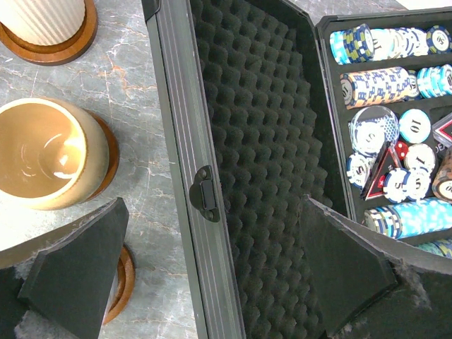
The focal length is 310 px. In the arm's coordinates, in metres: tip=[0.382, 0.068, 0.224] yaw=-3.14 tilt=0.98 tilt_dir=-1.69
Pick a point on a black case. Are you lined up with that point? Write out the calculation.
Black case: at (222, 318)
Where the gripper would land if lowered straight down: (204, 203)
Error right in the image ≈ 0.013 m
Error up in the image ≈ -0.070 m
Image right, in the arm's axes = (cos(yaw), sin(yaw)) = (cos(-3.14), sin(-3.14)) = (-1.000, -0.002)
Image up, in the arm's axes = (-sin(yaw), cos(yaw)) = (0.002, -1.000)
Move = error right × image right + error up × image up = 0.013 × (-1.000, -0.002) + (-0.070) × (0.002, -1.000) = (-0.013, 0.070) m
Goal = tip + move = (0.382, 0.068) + (-0.013, 0.070) = (0.369, 0.138) m
Distance to move = √((-0.013)² + 0.070²) = 0.071 m
Lined up (within 0.02 m)? 0.071 ≥ 0.02, so no
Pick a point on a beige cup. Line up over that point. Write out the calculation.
Beige cup: at (39, 157)
Where the gripper would land if lowered straight down: (204, 203)
Error right in the image ≈ -0.147 m
Error up in the image ≈ 0.042 m
Image right, in the arm's axes = (cos(yaw), sin(yaw)) = (cos(-3.14), sin(-3.14)) = (-1.000, -0.002)
Image up, in the arm's axes = (-sin(yaw), cos(yaw)) = (0.002, -1.000)
Move = error right × image right + error up × image up = -0.147 × (-1.000, -0.002) + 0.042 × (0.002, -1.000) = (0.147, -0.042) m
Goal = tip + move = (0.382, 0.068) + (0.147, -0.042) = (0.529, 0.026) m
Distance to move = √(0.147² + (-0.042)²) = 0.153 m
Already lined up (within 0.02 m)? 0.153 ≥ 0.02, so no
